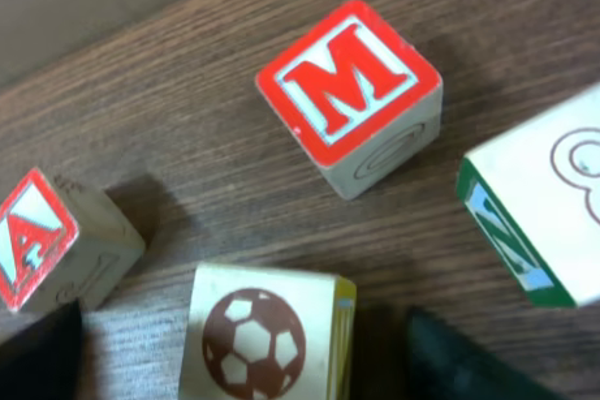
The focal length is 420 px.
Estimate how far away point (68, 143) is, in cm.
16.1
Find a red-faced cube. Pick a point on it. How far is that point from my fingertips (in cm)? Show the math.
Where the fingertips would meet: at (240, 325), depth ≈ 9.5 cm
Red-faced cube: at (59, 244), depth ≈ 10.8 cm
Forward = object depth − fingertip depth = 10.8 − 9.5 = 1.3 cm
Right of the fingertips ≈ -4.7 cm
Down from the fingertips ≈ -1.6 cm
Total distance = √(forward² + right² + down²) = √(1.3² + (-4.7)² + (-1.6)²) = 5.1 cm
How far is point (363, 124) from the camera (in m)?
0.09
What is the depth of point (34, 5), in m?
0.16
